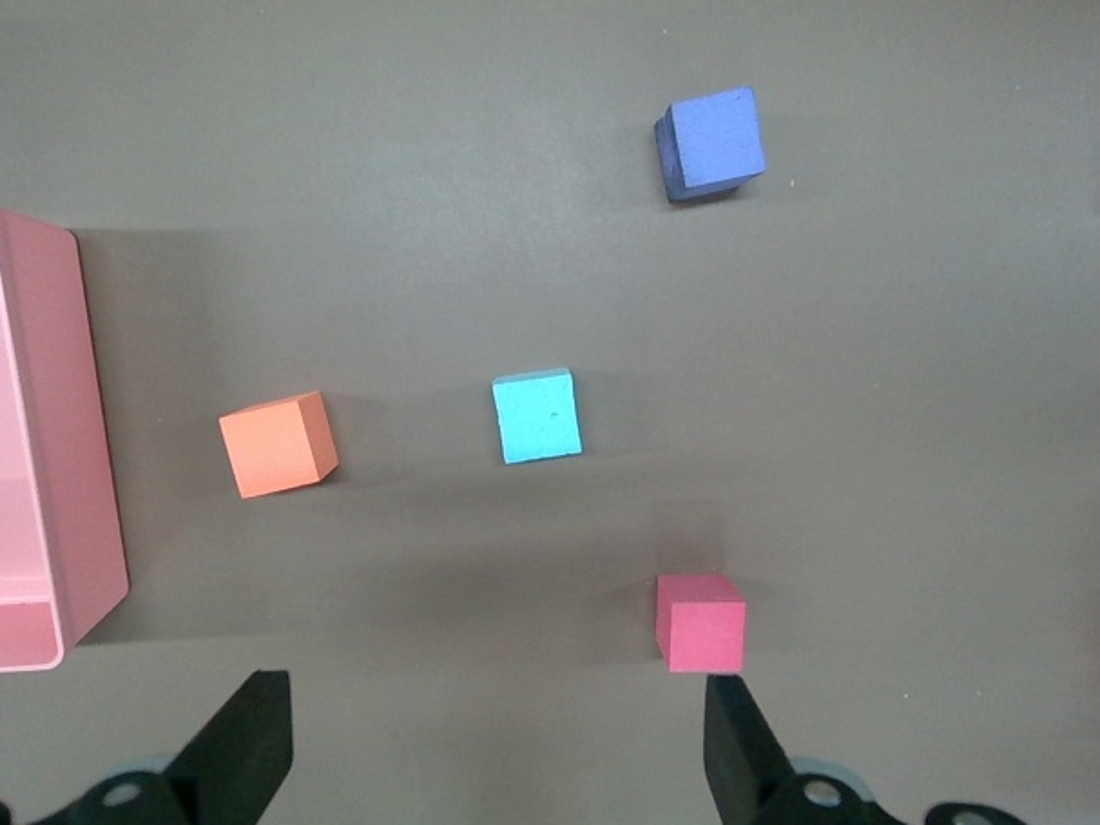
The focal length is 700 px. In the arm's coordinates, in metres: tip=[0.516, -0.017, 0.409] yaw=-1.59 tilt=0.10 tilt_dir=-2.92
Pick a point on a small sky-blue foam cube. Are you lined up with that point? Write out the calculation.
Small sky-blue foam cube: at (537, 399)
Going straight down, the gripper lands at: (519, 420)
Gap right in the picture ≈ 0.014 m
Gap up in the picture ≈ 0.014 m
Picture right, in the arm's axes = (cos(yaw), sin(yaw)) = (cos(-1.59), sin(-1.59)) = (-0.019, -1.000)
Picture up, in the arm's axes = (-sin(yaw), cos(yaw)) = (1.000, -0.019)
Move = gap right · picture right + gap up · picture up = 0.014 · (-0.019, -1.000) + 0.014 · (1.000, -0.019) = (0.014, -0.014) m
Target = tip + move = (0.516, -0.017) + (0.014, -0.014) = (0.530, -0.031) m
Length of the move = √(0.014² + (-0.014)²) = 0.01980 m
Lined up (within 0.02 m)? 0.01980 < 0.02, so yes
